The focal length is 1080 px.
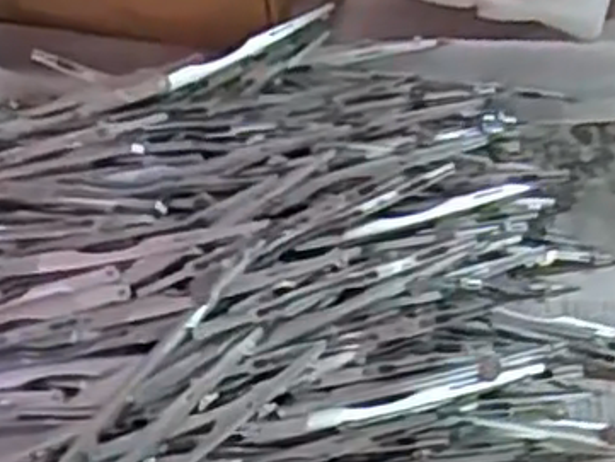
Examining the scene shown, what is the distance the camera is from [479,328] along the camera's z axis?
1.319ft

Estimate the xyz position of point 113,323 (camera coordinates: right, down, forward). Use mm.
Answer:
(-69, 33, 391)

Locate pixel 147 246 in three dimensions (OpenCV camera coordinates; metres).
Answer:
(-0.058, 0.006, 0.398)

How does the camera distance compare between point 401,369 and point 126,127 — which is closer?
point 401,369

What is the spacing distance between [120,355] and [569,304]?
0.567 feet

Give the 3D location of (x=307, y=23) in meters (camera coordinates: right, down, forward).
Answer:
(0.000, -0.091, 0.475)

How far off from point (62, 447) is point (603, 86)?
0.864ft

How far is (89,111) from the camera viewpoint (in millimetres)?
439

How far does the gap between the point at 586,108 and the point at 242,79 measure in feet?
0.477

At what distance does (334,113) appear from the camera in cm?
43.3

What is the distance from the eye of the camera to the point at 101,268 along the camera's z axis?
39.9cm

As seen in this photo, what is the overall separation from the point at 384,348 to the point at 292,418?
4.2 centimetres

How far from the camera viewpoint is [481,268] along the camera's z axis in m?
0.403

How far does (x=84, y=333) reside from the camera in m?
0.391

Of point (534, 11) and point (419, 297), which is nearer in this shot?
point (419, 297)

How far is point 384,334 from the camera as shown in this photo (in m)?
0.375

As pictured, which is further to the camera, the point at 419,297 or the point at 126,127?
the point at 126,127

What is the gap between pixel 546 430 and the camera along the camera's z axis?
14.78 inches

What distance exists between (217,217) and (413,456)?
11.4cm

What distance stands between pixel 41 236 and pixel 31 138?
0.042 metres

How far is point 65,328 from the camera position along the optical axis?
39.2 centimetres
